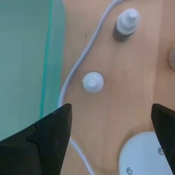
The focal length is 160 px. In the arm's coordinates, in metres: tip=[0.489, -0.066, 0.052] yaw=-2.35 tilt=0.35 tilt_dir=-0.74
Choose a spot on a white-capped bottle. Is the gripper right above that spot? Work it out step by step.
White-capped bottle: at (93, 81)
Where the gripper would land: (105, 104)
Error right in the image: about -0.012 m
Error up in the image: about 0.023 m
Image right, in the arm's axes = (cos(yaw), sin(yaw)) = (cos(-2.35), sin(-2.35)) = (-0.703, -0.711)
Image up, in the arm's axes = (-sin(yaw), cos(yaw)) = (0.711, -0.703)
Move = error right * image right + error up * image up = -0.012 * (-0.703, -0.711) + 0.023 * (0.711, -0.703) = (0.025, -0.008) m
Goal = tip + move = (0.489, -0.066) + (0.025, -0.008) = (0.514, -0.074) m
Distance to move = sqrt(0.025^2 + (-0.008)^2) = 0.026 m
Lined up (within 0.02 m)? 0.026 >= 0.02, so no
